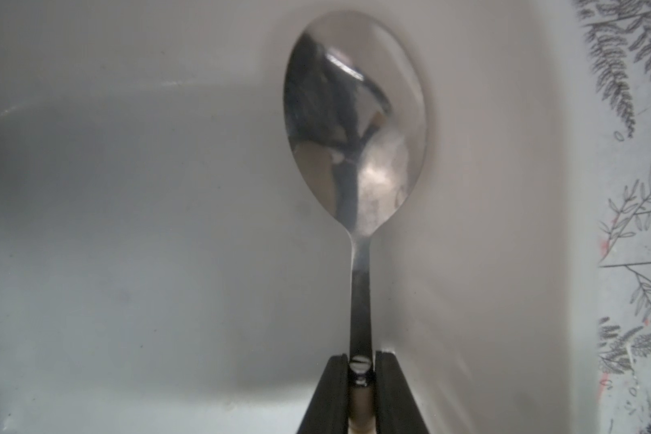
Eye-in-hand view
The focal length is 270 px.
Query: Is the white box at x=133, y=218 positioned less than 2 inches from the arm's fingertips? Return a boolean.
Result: False
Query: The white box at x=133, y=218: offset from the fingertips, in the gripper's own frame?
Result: Left: 2.8 inches; up: 1.9 inches; forward: 0.5 inches
